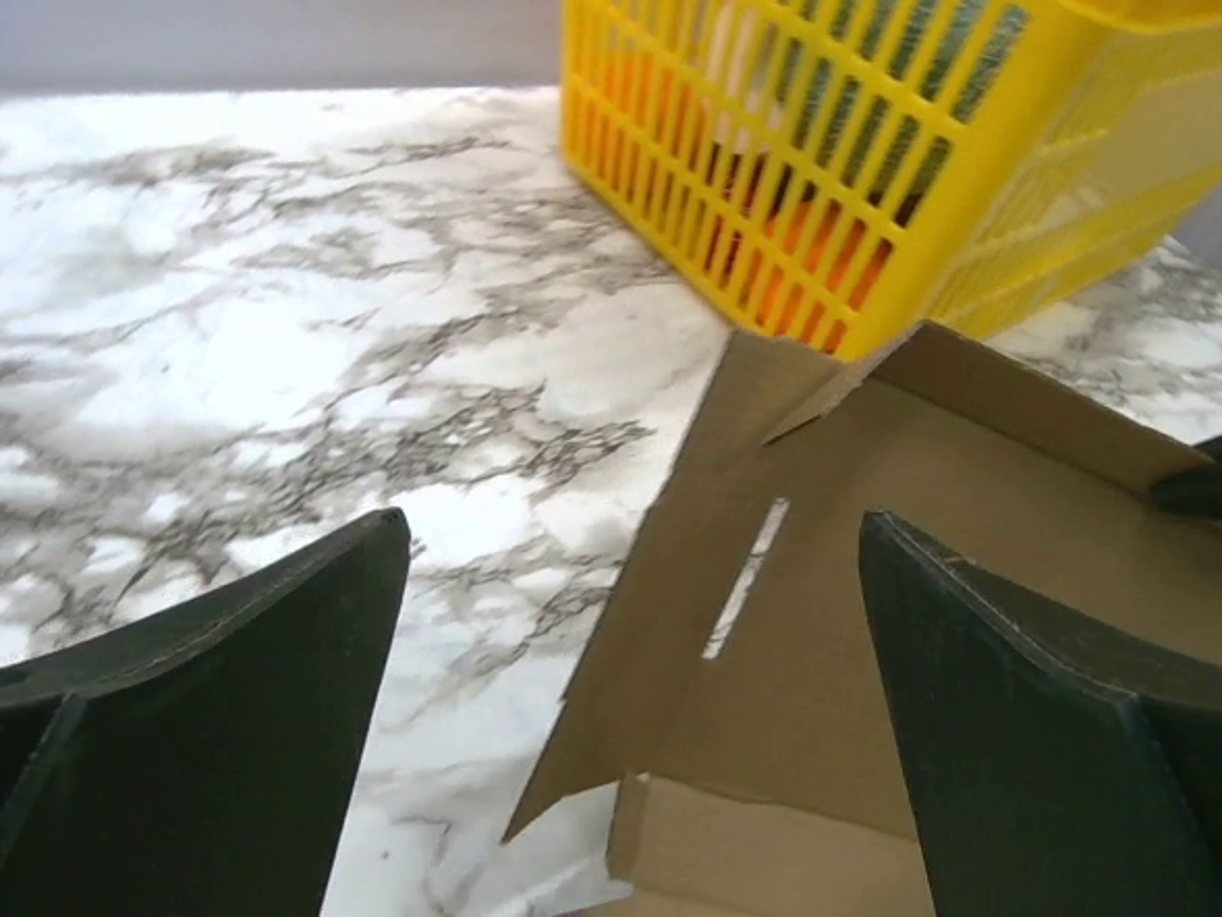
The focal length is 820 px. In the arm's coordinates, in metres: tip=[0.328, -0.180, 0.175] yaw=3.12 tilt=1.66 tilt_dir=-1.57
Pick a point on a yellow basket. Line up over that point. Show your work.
Yellow basket: at (878, 127)
Where the gripper would land: (554, 757)
Error right in the image ~ 0.093 m
Error up in the image ~ 0.220 m
Image right, in the arm's axes = (cos(yaw), sin(yaw)) = (cos(3.12), sin(3.12)) = (-1.000, 0.022)
Image up, in the arm's axes = (-sin(yaw), cos(yaw)) = (-0.022, -1.000)
Move = error right * image right + error up * image up = 0.093 * (-1.000, 0.022) + 0.220 * (-0.022, -1.000) = (-0.098, -0.218) m
Goal = tip + move = (0.328, -0.180) + (-0.098, -0.218) = (0.230, -0.398) m
Length of the move = sqrt((-0.098)**2 + (-0.218)**2) = 0.239 m
Lined up before moving (within 0.02 m)? 0.239 >= 0.02, so no
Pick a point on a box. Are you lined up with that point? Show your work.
Box: at (735, 720)
Where the gripper would land: (554, 757)
Error right in the image ~ 0.051 m
Error up in the image ~ 0.014 m
Image right, in the arm's axes = (cos(yaw), sin(yaw)) = (cos(3.12), sin(3.12)) = (-1.000, 0.022)
Image up, in the arm's axes = (-sin(yaw), cos(yaw)) = (-0.022, -1.000)
Move = error right * image right + error up * image up = 0.051 * (-1.000, 0.022) + 0.014 * (-0.022, -1.000) = (-0.051, -0.013) m
Goal = tip + move = (0.328, -0.180) + (-0.051, -0.013) = (0.277, -0.193) m
Length of the move = sqrt((-0.051)**2 + (-0.013)**2) = 0.053 m
Lined up (within 0.02 m)? 0.053 >= 0.02, so no
